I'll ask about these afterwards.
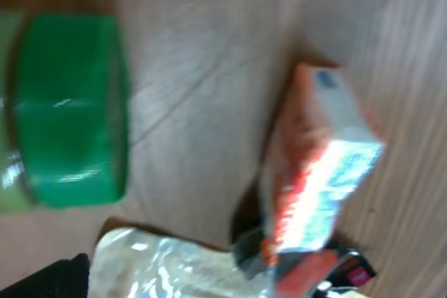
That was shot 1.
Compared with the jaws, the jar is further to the left in the image.
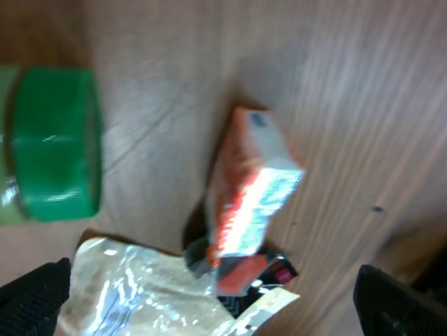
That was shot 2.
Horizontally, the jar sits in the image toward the left.
